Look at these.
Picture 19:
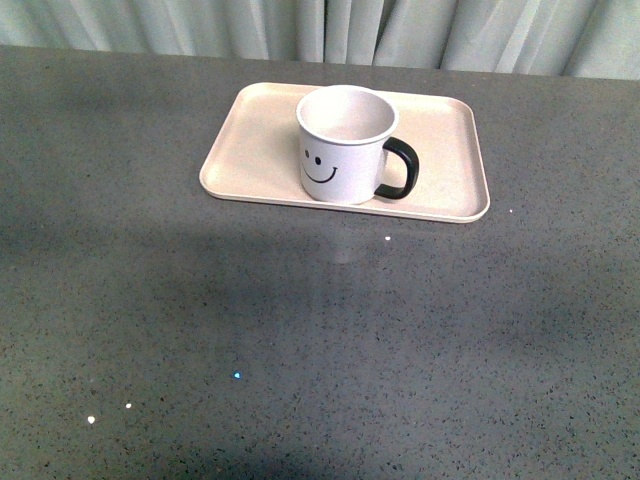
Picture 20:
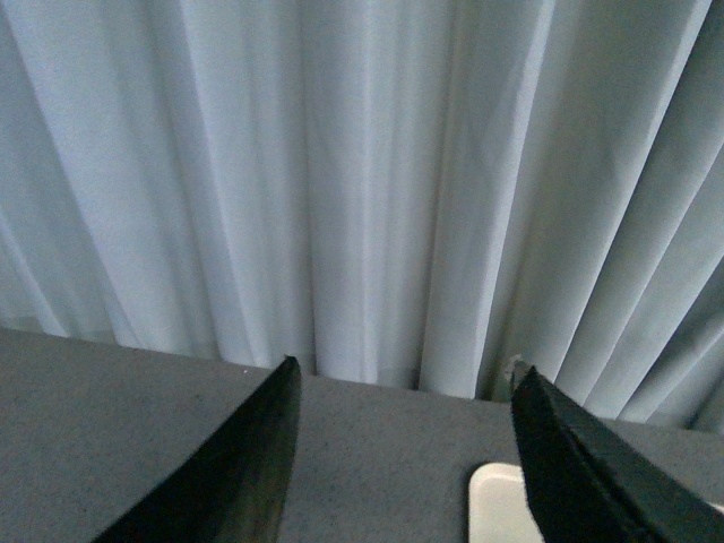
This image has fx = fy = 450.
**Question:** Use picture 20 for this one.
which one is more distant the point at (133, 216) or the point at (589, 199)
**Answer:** the point at (133, 216)

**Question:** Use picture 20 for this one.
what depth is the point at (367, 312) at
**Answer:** ~507 mm

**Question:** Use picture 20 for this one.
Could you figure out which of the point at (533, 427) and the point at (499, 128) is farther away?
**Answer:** the point at (499, 128)

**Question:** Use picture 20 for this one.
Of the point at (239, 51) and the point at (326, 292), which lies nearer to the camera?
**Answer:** the point at (239, 51)

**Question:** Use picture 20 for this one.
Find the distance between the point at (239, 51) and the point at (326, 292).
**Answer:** ~247 mm

